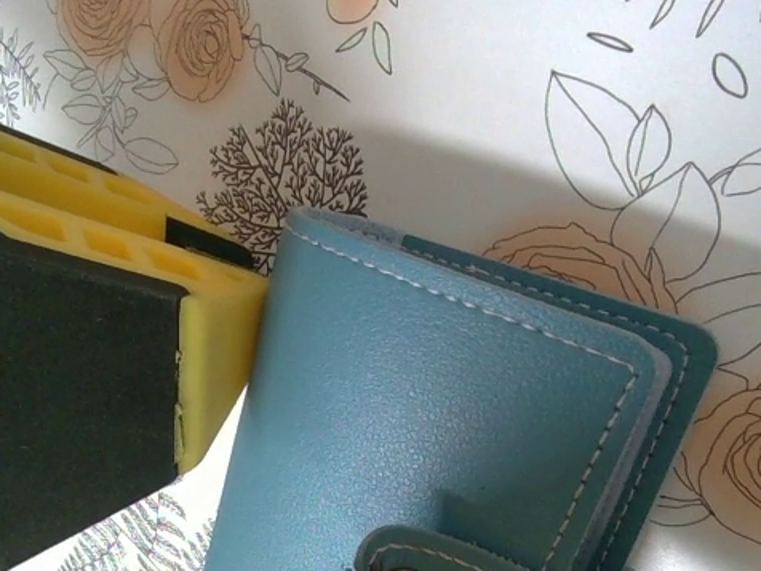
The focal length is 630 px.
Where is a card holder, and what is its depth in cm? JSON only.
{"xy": [450, 397], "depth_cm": 9.1}
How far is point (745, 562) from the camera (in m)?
0.098
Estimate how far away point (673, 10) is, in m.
0.094
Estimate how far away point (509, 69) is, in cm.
10.9
